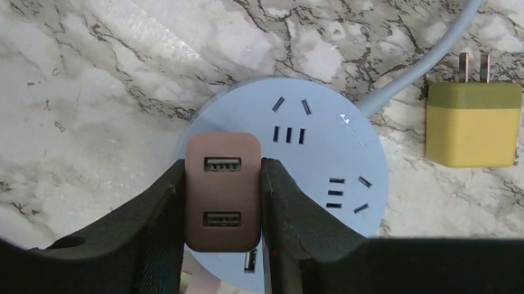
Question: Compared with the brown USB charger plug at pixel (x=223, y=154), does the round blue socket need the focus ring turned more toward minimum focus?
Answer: No.

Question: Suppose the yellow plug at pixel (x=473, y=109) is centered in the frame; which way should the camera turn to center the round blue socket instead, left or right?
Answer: Left.

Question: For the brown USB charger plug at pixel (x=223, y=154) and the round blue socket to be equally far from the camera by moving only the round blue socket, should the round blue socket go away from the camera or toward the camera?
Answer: Toward the camera.

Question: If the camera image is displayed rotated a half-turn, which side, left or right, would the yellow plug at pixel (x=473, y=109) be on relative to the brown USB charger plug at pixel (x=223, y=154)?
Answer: Left.

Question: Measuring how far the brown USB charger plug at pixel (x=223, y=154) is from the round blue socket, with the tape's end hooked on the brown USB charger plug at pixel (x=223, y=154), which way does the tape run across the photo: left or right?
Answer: Right.

